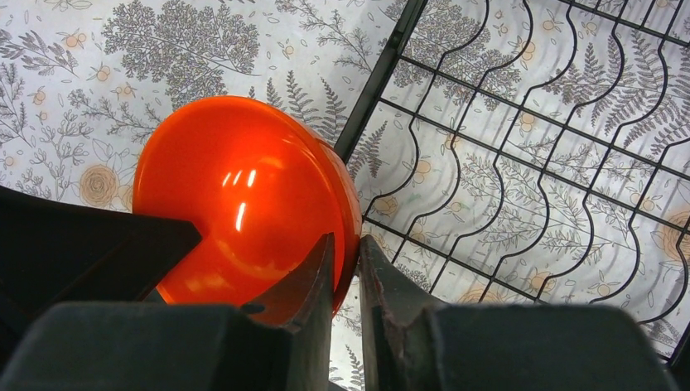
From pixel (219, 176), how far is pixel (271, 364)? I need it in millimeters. approx 150 millimeters
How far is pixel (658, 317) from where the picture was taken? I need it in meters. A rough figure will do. That's 0.27 meters.
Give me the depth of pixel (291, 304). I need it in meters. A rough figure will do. Its depth is about 0.08 meters.
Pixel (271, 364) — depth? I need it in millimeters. Depth: 50 millimeters.
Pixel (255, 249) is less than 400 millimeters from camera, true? yes
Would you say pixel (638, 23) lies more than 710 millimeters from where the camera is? no
